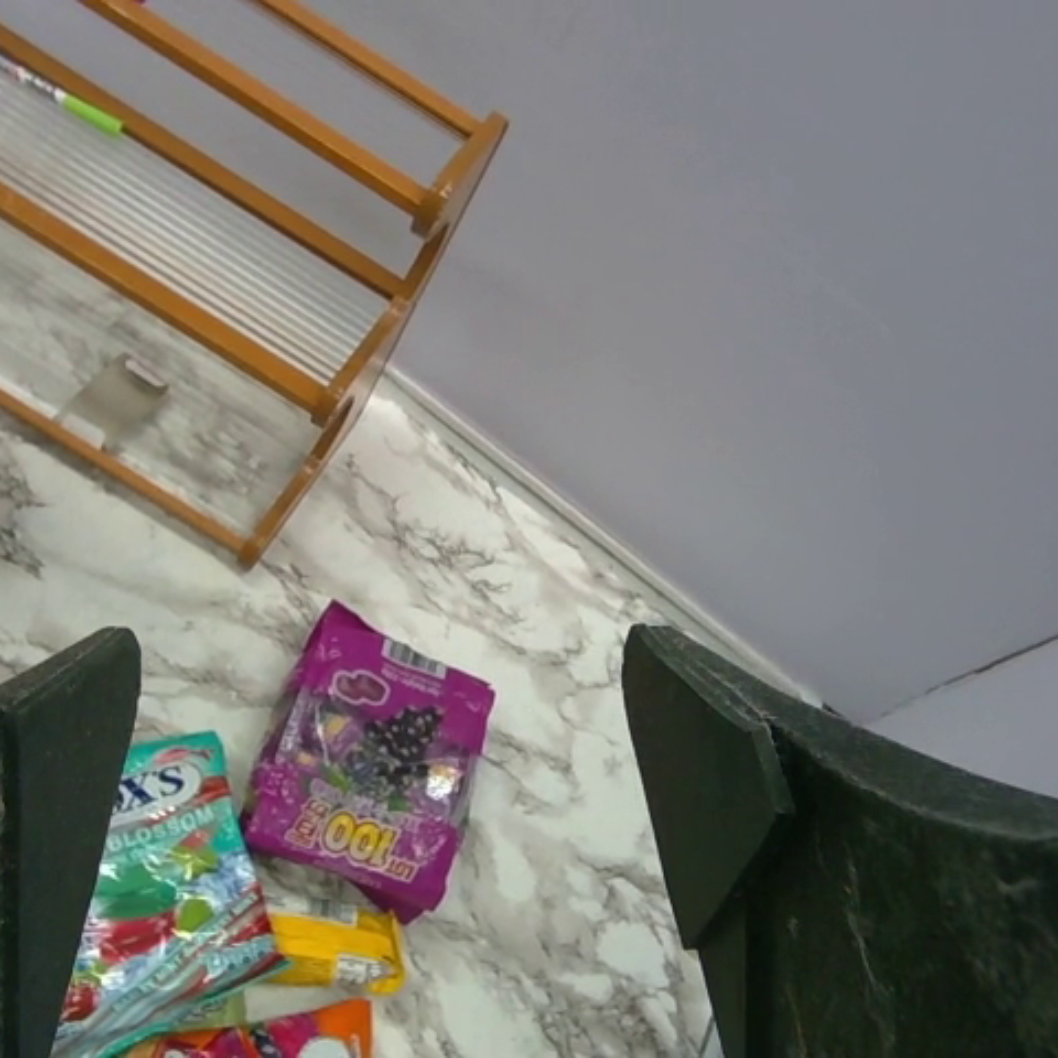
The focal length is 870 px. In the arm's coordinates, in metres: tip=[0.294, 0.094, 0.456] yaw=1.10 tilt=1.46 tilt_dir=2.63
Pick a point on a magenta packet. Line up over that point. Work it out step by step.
Magenta packet: at (360, 783)
Where the gripper would land: (145, 946)
Error right in the picture ≈ 0.114 m
Error up in the picture ≈ 0.094 m
Picture right, in the arm's axes = (cos(yaw), sin(yaw)) = (cos(1.10), sin(1.10)) = (0.454, 0.891)
Picture up, in the arm's axes = (-sin(yaw), cos(yaw)) = (-0.891, 0.454)
Move = error right * picture right + error up * picture up = 0.114 * (0.454, 0.891) + 0.094 * (-0.891, 0.454) = (-0.032, 0.144) m
Goal = tip + move = (0.294, 0.094) + (-0.032, 0.144) = (0.262, 0.238) m
Length of the move = sqrt((-0.032)^2 + 0.144^2) = 0.148 m
Lined up before the move (within 0.02 m)? 0.148 >= 0.02, so no
